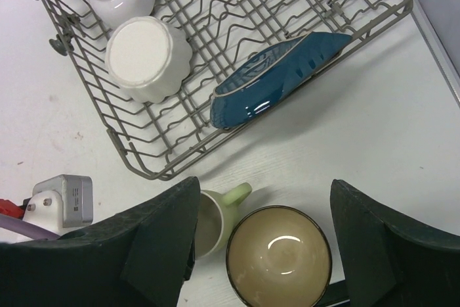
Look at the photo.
the white scalloped dish @ (149, 57) width estimate (centimetres): 13.2
depth reading for the dark blue leaf-shaped dish @ (275, 77) (centimetres): 32.3
the white scalloped dish @ (149, 57) camera depth (centimetres): 42.8
